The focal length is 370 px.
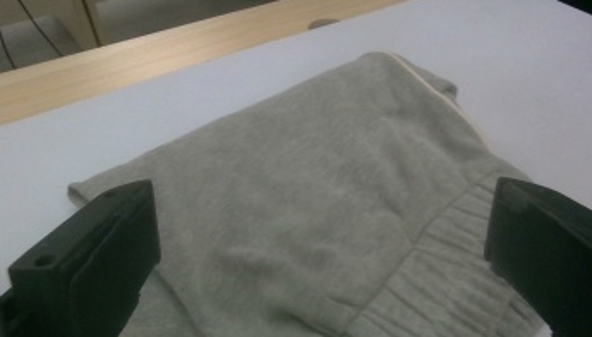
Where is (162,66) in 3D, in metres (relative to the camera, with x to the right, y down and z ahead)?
(-0.120, -0.092, 0.331)

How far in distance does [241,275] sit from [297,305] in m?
0.030

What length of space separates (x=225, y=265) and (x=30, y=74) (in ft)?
0.896

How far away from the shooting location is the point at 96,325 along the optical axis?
6.6 centimetres

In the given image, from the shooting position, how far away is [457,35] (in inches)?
14.38

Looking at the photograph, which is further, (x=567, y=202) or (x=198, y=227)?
(x=198, y=227)

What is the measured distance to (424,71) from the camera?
0.787 feet

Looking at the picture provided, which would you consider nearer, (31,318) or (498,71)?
(31,318)

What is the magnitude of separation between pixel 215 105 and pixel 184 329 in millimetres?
158

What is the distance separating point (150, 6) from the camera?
1640 millimetres

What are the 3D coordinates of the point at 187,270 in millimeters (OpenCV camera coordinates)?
(-50, 47, 170)

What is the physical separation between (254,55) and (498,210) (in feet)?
0.855

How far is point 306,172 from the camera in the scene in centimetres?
20.6

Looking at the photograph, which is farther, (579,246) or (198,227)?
(198,227)

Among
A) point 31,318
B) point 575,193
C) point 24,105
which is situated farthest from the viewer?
point 24,105

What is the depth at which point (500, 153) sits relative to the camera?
0.854ft

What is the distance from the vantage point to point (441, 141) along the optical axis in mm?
216

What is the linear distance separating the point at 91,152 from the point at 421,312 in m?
0.208

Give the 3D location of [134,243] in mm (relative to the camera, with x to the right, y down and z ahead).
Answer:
(-36, 16, 81)

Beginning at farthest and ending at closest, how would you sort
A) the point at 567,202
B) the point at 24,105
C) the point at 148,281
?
the point at 24,105
the point at 148,281
the point at 567,202

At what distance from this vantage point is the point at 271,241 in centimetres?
17.2

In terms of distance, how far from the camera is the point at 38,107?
28.2 cm

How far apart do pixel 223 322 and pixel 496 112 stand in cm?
25.1
